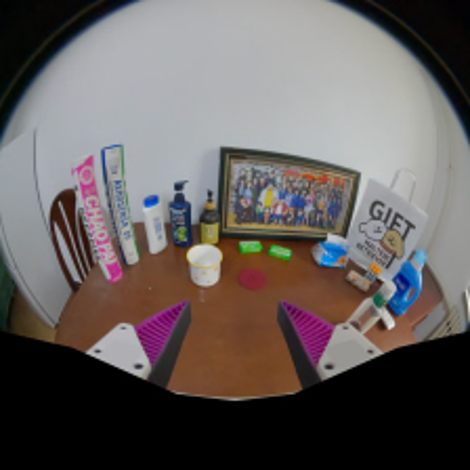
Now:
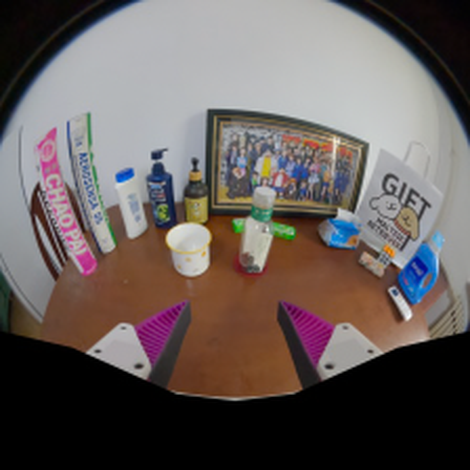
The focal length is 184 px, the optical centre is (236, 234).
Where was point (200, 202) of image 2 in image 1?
[213, 226]
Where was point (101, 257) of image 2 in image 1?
[126, 267]
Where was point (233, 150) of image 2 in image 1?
[241, 183]
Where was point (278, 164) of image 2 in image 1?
[278, 195]
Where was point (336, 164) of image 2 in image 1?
[330, 194]
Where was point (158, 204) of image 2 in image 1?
[178, 227]
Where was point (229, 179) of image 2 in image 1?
[237, 207]
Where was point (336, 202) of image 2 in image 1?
[330, 227]
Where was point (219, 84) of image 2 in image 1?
[230, 123]
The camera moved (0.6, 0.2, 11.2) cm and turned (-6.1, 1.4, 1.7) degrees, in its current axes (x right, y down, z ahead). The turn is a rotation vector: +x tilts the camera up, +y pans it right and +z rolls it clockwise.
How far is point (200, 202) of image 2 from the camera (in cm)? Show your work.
Same point in image 1: (213, 226)
Lens distortion: small
With the camera's turn undone = (213, 226) rotated by (6.1, -1.4, -1.7) degrees = (208, 207)
Parallax in x = 208 - 200 = 8 px, too small to triangulate
Depth by eye ≈ 50.3 cm
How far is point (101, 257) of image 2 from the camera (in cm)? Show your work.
Same point in image 1: (126, 267)
Lens distortion: too large to triangulate
Depth by eye ≈ 41.2 cm
